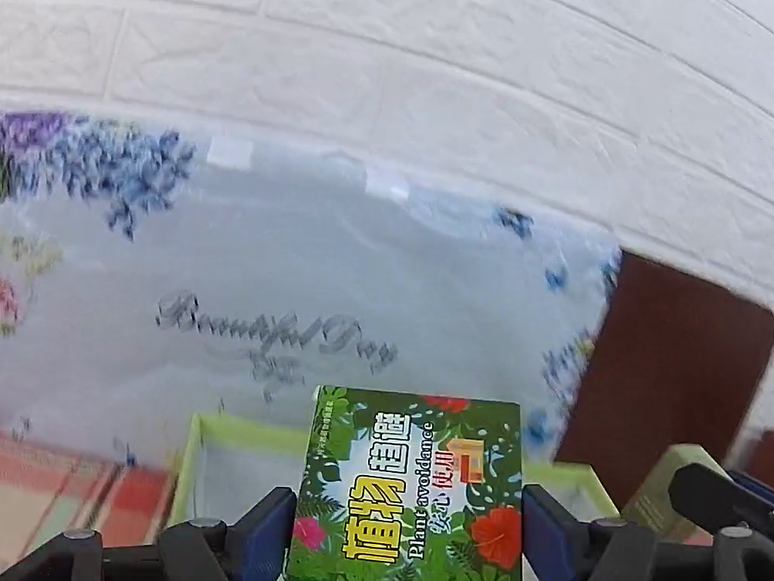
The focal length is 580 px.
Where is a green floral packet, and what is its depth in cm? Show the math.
Position in the image: (408, 511)
Edge pixels: (300, 490), (520, 510)
Apparent size = √((520 − 300)² + (510 − 490)²) = 221 px
Actual size ≈ 5.5 cm
Depth = focal length × actual size ÷ apparent size = 580 × 5.5 ÷ 221 = 14.4 cm
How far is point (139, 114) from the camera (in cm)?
34.4
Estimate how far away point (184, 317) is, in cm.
38.1
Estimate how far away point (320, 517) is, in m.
0.136
